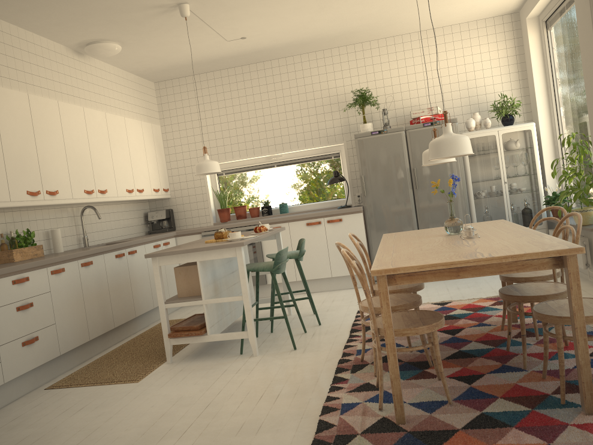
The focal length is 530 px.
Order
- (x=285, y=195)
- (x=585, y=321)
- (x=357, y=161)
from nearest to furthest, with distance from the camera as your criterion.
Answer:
(x=585, y=321) → (x=357, y=161) → (x=285, y=195)

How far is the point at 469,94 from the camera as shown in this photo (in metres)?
6.25

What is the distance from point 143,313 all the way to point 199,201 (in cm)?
194

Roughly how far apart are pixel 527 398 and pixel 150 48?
15.8 ft

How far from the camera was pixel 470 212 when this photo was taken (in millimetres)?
5931

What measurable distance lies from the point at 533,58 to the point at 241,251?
414cm

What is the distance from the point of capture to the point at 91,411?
3309 millimetres

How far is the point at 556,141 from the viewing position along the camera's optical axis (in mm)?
5833

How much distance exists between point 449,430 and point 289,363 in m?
1.51

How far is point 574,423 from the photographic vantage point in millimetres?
2269

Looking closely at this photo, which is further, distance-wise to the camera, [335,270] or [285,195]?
[285,195]

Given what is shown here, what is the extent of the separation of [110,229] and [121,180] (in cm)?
64

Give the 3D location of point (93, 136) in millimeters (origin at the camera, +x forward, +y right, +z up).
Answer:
(5415, -2069, 876)

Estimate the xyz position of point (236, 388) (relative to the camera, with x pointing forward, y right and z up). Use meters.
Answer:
(3.35, -0.38, -1.04)

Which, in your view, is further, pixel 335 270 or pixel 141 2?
pixel 335 270

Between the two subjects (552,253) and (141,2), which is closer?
(552,253)

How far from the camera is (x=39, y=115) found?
463 cm

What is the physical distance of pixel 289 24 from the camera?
5410mm

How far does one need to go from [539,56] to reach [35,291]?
5.53 m

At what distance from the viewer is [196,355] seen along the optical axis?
425 cm

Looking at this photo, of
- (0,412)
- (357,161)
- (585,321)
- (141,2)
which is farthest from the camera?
(357,161)

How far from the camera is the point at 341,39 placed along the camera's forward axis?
619 cm

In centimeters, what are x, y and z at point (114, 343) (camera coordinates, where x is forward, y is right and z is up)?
(502, -171, -113)
